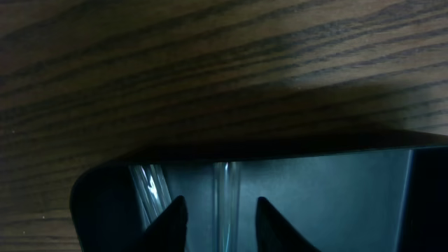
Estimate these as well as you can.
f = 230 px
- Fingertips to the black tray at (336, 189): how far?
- The gap is 8.2 cm.
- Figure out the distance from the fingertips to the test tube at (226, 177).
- Approximately 4.1 cm.
